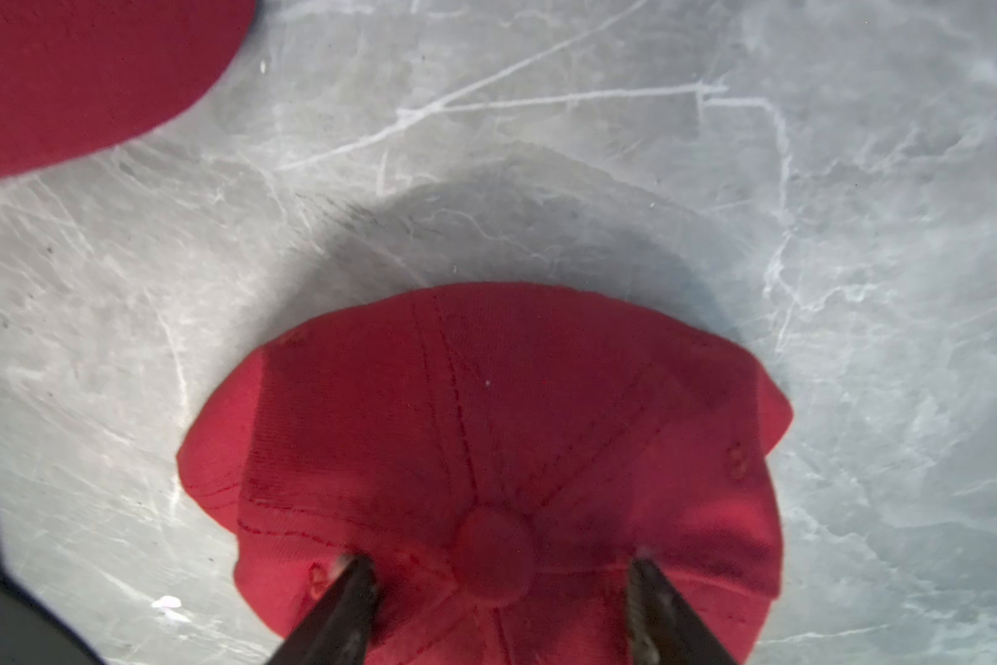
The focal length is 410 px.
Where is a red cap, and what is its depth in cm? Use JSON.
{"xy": [498, 436], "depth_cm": 8.9}
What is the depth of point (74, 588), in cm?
19.4
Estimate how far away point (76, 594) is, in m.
0.195
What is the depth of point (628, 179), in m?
0.136
